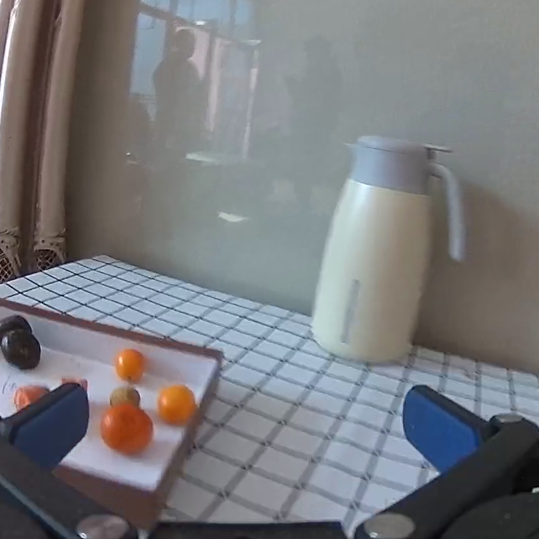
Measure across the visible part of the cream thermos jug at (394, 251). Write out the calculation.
Real size ≈ 27.0 cm
Edges: (372, 361), (416, 143)
Size in pixels = sqrt((416 - 372)^2 + (361 - 143)^2) = 222 px
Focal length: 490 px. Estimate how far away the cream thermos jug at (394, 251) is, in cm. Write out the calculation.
Depth = focal length * real size / size in pixels = 490 * 27.0 / 222 = 59.6 cm
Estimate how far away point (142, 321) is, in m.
0.635
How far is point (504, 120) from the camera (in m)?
0.573
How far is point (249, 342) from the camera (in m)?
0.620
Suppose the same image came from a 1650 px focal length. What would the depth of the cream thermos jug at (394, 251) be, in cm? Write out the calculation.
Depth = focal length * real size / size in pixels = 1650 * 27.0 / 222 = 200.7 cm
